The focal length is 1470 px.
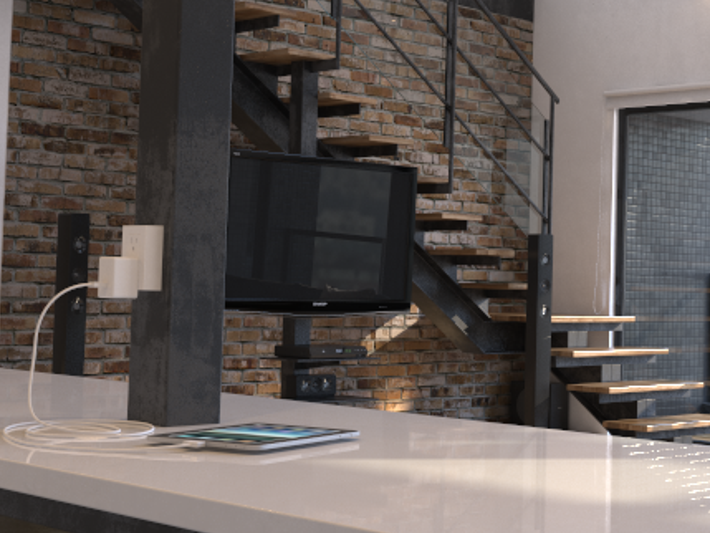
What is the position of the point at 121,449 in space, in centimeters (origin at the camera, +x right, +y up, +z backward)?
(-29, -23, -189)

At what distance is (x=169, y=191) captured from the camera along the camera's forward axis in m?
2.22

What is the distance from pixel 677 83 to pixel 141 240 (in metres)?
6.93

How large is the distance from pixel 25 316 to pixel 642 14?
4119mm

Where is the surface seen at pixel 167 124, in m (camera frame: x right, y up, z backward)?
(-0.28, 0.21, -2.23)

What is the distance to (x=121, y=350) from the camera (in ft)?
24.9

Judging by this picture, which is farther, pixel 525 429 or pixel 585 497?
pixel 525 429

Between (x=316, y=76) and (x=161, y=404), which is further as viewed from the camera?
(x=316, y=76)

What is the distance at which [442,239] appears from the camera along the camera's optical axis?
9068 mm

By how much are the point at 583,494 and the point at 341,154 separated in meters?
6.33

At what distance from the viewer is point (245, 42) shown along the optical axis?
808 cm

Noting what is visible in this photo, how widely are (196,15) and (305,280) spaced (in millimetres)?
4940

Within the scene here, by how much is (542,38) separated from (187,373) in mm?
7623

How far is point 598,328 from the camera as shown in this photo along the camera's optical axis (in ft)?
28.9

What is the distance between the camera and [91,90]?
7.47m

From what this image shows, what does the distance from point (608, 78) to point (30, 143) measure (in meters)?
3.67

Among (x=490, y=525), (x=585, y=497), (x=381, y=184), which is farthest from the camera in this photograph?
(x=381, y=184)

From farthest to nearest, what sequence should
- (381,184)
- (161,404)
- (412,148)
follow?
(412,148) → (381,184) → (161,404)

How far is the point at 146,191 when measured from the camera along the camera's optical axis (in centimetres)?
227

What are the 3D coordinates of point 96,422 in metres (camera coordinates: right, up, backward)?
(-0.38, -0.23, -2.27)

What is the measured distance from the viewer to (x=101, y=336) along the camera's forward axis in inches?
297

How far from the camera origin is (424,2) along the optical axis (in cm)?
761

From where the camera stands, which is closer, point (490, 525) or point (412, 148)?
point (490, 525)
